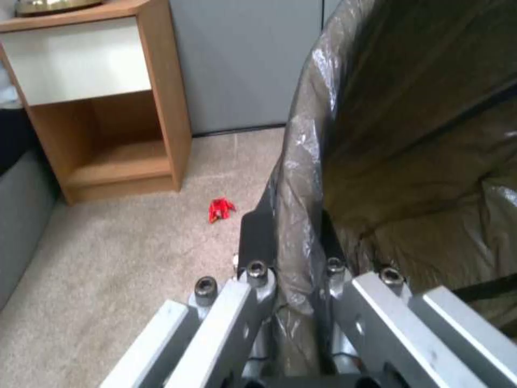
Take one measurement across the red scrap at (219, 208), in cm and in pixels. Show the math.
Actual size ~ 7.9 cm
Edge pixels: (209, 212), (233, 204)
Size in pixels = sqrt((233 - 209)**2 + (212 - 204)**2) = 25 px
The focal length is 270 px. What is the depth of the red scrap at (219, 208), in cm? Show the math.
Distance = focal length * actual size / size in pixels = 270 * 7.9 / 25 = 85.3 cm
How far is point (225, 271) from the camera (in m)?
0.698
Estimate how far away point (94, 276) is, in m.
0.724
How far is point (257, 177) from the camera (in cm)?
97.7
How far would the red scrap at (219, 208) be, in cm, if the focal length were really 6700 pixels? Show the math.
Distance = focal length * actual size / size in pixels = 6700 * 7.9 / 25 = 2117.2 cm
